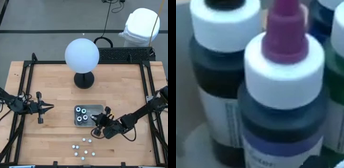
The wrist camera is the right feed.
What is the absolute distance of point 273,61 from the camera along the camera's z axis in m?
0.114

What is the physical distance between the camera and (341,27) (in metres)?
0.131

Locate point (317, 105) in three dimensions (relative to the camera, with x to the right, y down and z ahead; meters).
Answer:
(0.022, 0.008, 0.127)

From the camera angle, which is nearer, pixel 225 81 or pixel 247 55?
pixel 247 55

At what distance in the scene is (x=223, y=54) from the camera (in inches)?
5.74

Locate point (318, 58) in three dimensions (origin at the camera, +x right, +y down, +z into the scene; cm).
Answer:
(2.0, -0.9, 11.7)

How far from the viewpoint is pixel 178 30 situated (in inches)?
7.03

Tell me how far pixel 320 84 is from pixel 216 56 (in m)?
0.048

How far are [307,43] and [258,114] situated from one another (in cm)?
3.1

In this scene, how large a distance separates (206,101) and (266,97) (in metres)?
0.057

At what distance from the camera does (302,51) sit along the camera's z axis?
0.374 ft

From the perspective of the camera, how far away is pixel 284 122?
124 mm

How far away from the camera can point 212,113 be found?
173 mm

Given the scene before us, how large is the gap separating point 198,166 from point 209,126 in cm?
3.0

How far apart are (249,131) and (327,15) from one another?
0.070 m

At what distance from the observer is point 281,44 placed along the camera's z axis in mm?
111

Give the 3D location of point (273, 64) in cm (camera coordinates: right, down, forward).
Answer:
(0.5, -0.6, 11.4)

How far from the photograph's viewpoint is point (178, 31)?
17.9 centimetres
